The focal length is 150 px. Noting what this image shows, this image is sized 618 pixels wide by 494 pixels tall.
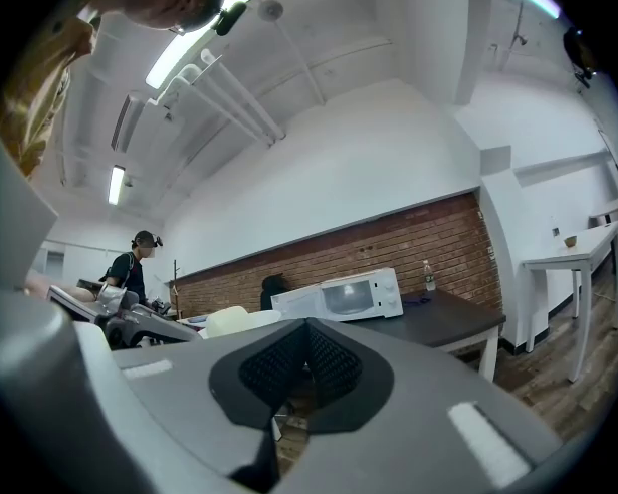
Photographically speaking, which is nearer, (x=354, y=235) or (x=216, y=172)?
(x=354, y=235)

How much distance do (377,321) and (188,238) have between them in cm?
314.5

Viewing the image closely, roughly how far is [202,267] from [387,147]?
2.852 meters

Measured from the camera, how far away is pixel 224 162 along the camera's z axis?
2192 millimetres

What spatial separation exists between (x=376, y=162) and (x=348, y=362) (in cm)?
151.1

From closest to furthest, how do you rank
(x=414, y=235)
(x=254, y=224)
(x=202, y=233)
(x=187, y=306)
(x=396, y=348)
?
(x=396, y=348)
(x=414, y=235)
(x=254, y=224)
(x=202, y=233)
(x=187, y=306)

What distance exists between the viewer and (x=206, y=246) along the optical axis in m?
2.079

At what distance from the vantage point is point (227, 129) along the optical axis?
1.646 metres

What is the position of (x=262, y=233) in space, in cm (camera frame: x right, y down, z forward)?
(-50.6, -14.8, 161.7)

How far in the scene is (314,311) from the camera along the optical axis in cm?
76.4

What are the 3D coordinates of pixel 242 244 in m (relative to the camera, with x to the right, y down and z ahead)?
(-0.796, -0.030, 1.738)

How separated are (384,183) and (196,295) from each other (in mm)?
3268

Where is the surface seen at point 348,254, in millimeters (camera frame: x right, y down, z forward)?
(352, 68, 1338)

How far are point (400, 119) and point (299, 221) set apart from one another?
1.481 meters

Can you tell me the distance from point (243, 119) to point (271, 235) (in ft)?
5.123

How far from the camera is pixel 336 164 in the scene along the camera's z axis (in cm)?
134.7

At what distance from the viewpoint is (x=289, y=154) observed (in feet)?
5.262

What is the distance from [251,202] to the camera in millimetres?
1752

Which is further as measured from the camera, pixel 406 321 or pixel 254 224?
pixel 254 224

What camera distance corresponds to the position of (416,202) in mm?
1030

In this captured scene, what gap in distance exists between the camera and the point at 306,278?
148.1 centimetres

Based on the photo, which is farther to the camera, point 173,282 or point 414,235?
point 173,282

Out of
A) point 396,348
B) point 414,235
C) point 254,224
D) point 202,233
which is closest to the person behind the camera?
point 396,348
